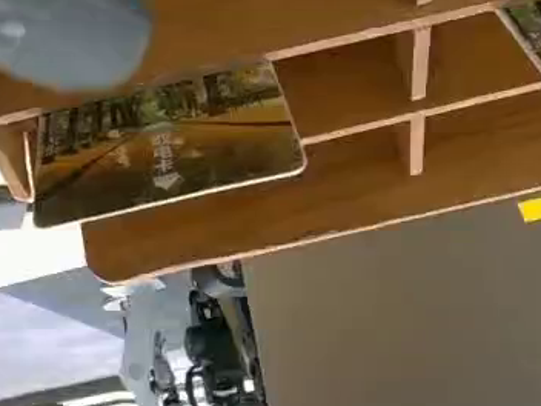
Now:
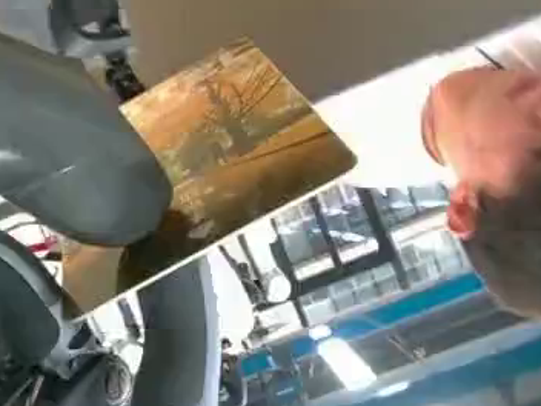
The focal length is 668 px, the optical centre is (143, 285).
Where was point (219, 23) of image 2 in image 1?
[357, 401]
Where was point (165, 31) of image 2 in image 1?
[298, 396]
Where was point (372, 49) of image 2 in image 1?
out of view
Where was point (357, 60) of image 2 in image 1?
out of view
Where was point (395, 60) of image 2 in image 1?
out of view
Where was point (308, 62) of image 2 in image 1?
out of view
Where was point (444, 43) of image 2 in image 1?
out of view
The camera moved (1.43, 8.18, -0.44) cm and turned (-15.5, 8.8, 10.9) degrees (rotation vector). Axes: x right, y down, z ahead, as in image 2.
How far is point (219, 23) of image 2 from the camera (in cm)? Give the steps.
In image 1: (357, 401)
Lens distortion: small
Without the rotation = (357, 401) rotated by (15.5, -8.8, -10.9) degrees = (248, 187)
Shift in y = 187 - 23 = 164 px
Pixels from centre = 187 - 285 = -98 px
Depth = (focal length * move down - pixels from centre * move ahead) / shift = (668 * 8.18 - (-98) * (-0.44)) / 164 = (5464.24 - 43.12) / 164 = 5421.12 / 164 = 33.1 cm
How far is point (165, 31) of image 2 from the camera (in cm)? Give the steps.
In image 1: (298, 396)
Lens distortion: small
Without the rotation = (298, 396) rotated by (15.5, -8.8, -10.9) degrees = (193, 193)
Shift in y = 193 - 31 = 162 px
Pixels from centre = 193 - 285 = -92 px
Depth = (focal length * move down - pixels from centre * move ahead) / shift = (668 * 8.18 - (-92) * (-0.44)) / 162 = (5464.24 - 40.48) / 162 = 5423.76 / 162 = 33.5 cm
